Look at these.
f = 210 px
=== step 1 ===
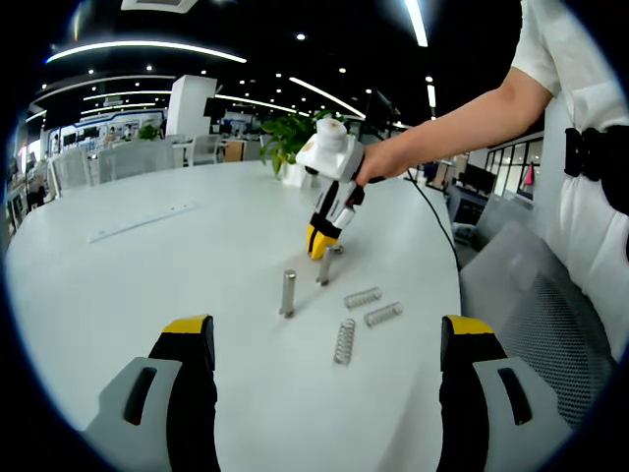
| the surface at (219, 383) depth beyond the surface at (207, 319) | 1.3 inches |
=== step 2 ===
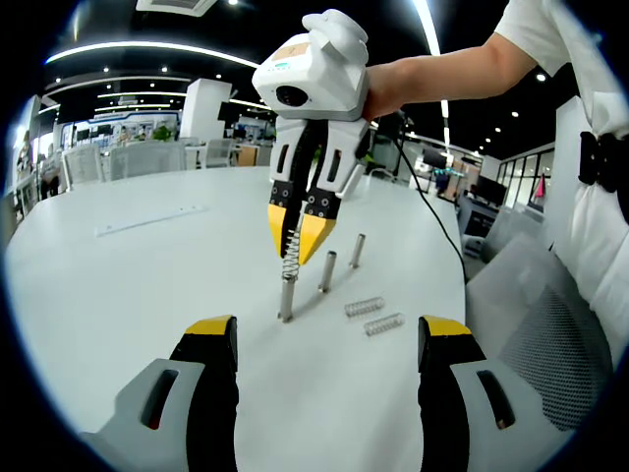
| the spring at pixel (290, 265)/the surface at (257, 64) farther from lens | the surface at (257, 64) |
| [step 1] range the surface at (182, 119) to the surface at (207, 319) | 241.9 inches |
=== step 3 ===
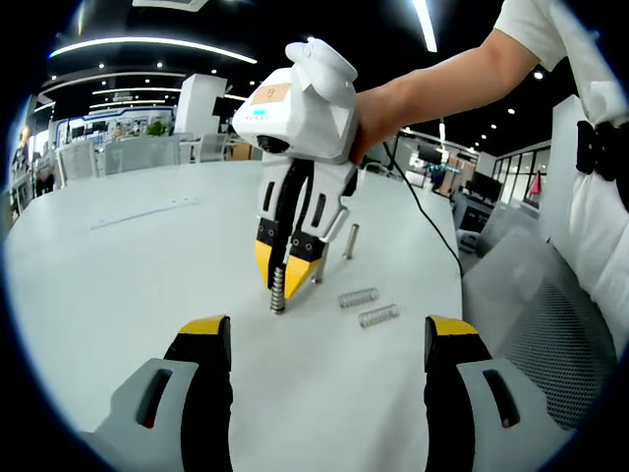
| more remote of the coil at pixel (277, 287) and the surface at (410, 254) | the surface at (410, 254) |
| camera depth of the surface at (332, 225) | 6.3 inches |
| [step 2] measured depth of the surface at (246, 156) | 174.9 inches |
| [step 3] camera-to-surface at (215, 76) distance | 163.3 inches |
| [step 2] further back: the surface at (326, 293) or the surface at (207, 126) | the surface at (207, 126) |
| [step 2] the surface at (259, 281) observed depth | 10.4 inches |
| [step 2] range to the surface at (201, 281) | 9.2 inches |
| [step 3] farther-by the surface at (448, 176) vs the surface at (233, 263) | 173.5 inches |
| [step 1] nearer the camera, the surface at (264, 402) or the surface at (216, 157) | the surface at (264, 402) |
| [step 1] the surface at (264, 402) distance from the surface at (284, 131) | 29.2 inches |
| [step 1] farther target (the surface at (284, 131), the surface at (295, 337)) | the surface at (284, 131) |
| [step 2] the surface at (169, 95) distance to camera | 153.4 inches |
